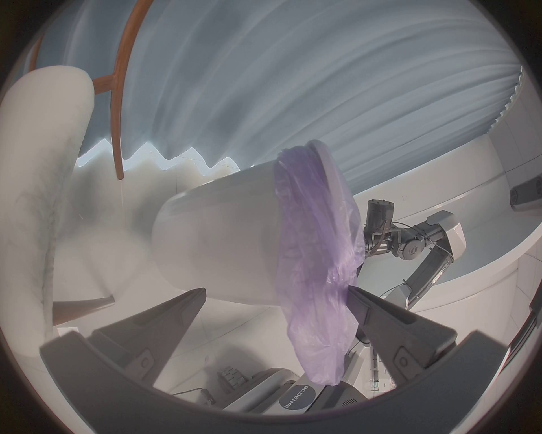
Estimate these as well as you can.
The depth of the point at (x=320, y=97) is 0.451 meters.
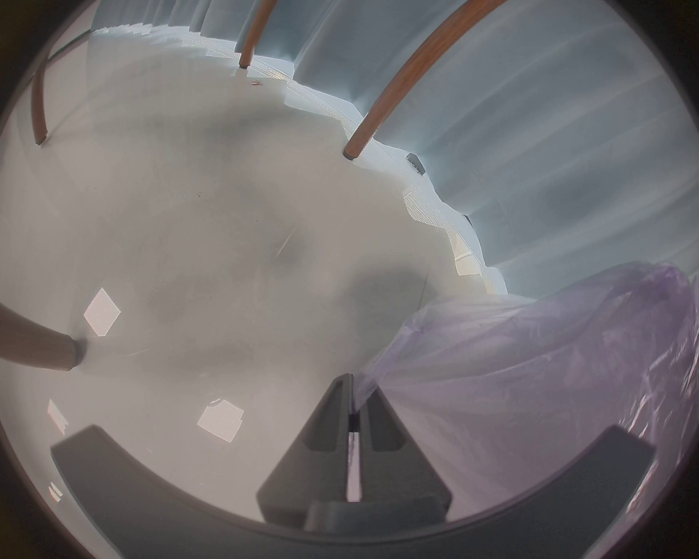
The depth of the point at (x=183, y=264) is 0.120 meters.
